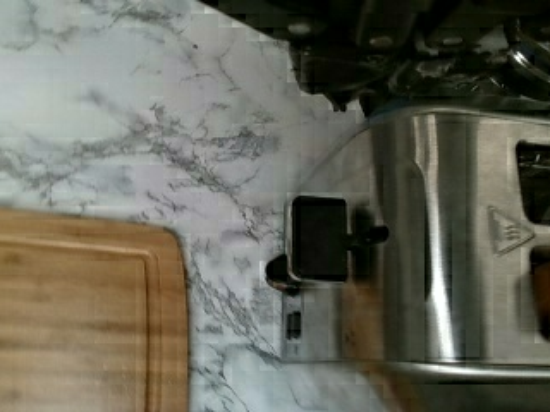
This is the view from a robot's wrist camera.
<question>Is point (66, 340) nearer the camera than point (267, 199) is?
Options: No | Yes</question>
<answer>Yes</answer>
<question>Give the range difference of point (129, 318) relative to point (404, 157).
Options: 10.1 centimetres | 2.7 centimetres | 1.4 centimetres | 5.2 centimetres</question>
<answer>10.1 centimetres</answer>
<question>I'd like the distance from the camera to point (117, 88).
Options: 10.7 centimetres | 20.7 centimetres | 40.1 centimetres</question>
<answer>40.1 centimetres</answer>
